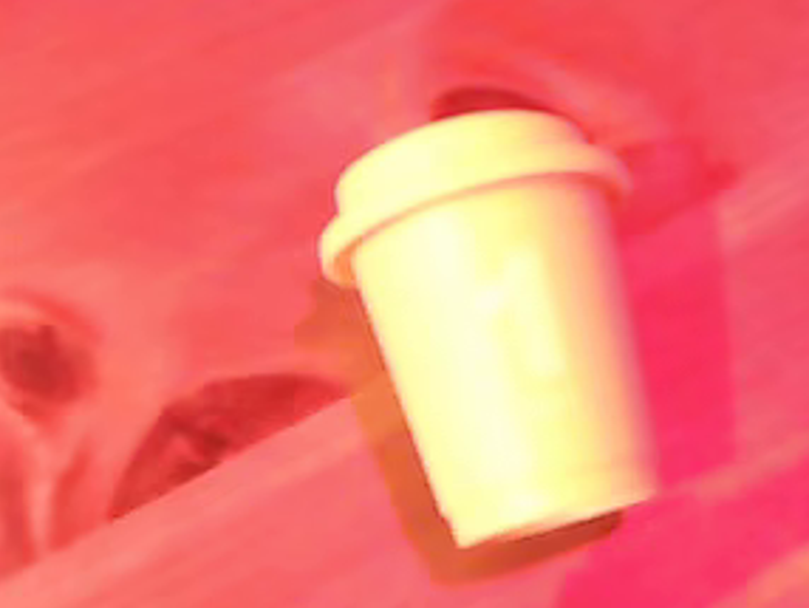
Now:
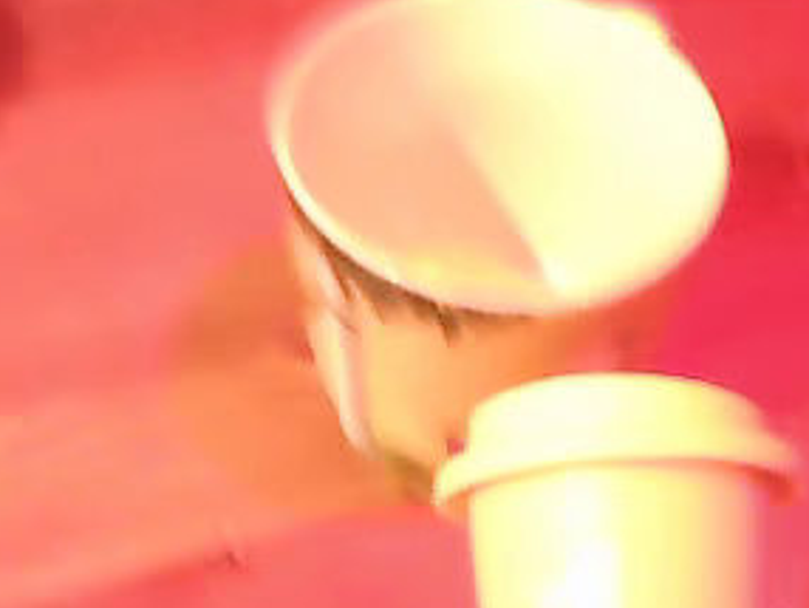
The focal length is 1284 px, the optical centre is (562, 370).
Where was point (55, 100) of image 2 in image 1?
out of view
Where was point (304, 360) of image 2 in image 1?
out of view
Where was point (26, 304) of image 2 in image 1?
out of view
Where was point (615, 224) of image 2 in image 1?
out of view
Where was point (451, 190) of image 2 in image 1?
out of view
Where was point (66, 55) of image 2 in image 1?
out of view
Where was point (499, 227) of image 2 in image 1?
out of view
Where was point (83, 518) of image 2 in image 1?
out of view
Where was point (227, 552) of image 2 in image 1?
out of view
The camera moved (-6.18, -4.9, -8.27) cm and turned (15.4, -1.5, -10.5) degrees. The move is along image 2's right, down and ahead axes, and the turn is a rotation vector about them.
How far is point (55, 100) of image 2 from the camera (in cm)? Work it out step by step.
Match in image 1: out of view, so can't triangulate
Depth by eye ≈ 32.9 cm
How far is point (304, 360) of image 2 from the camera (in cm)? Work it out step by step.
Match in image 1: out of view, so can't triangulate
Depth by eye ≈ 29.2 cm
